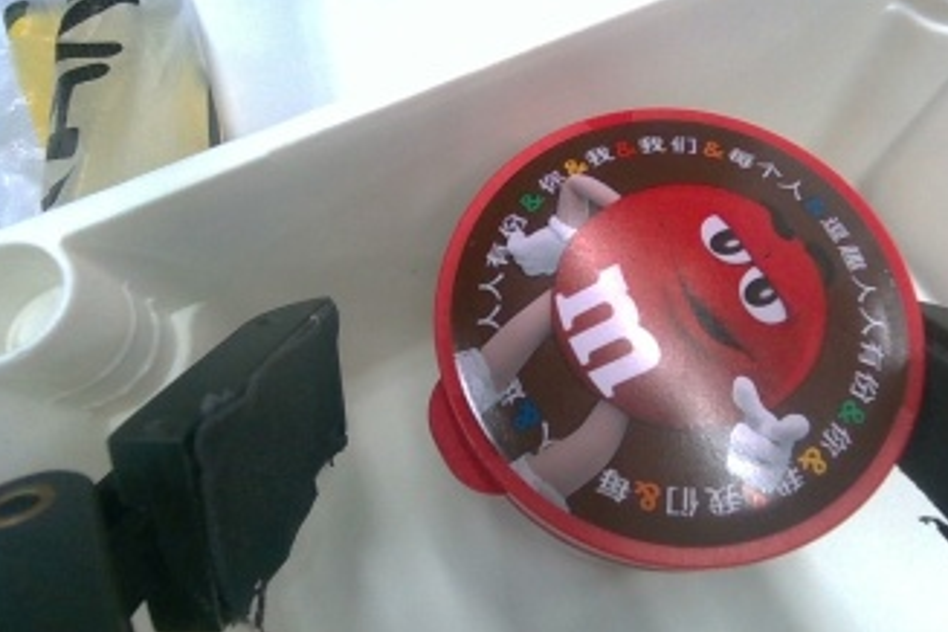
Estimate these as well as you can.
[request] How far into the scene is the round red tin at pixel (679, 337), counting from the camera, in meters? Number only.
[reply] 0.079
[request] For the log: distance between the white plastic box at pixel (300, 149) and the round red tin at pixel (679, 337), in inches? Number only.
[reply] 2.3
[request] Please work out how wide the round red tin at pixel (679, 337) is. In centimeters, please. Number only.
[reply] 6.1
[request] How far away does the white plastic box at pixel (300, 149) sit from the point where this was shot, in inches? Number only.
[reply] 3.5
